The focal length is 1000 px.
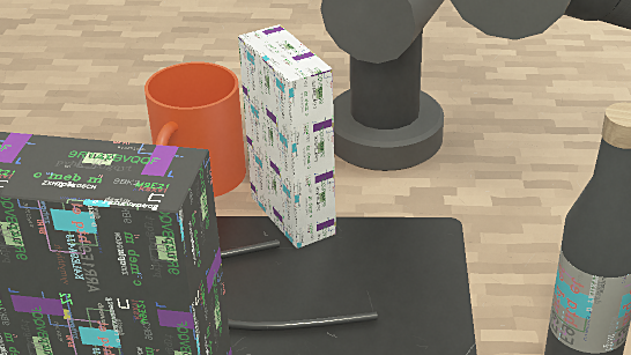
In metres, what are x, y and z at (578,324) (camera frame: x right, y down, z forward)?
(0.193, 0.108, 0.723)

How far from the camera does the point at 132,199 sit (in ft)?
1.56

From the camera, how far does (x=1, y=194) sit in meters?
0.48

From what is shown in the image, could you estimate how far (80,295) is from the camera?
512mm

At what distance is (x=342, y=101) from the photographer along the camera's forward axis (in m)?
1.04

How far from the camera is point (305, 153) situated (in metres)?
0.85

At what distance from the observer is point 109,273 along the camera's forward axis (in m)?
0.50

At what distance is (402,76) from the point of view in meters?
0.97

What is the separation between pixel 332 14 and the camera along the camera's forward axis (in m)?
0.93

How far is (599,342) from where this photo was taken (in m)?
0.73
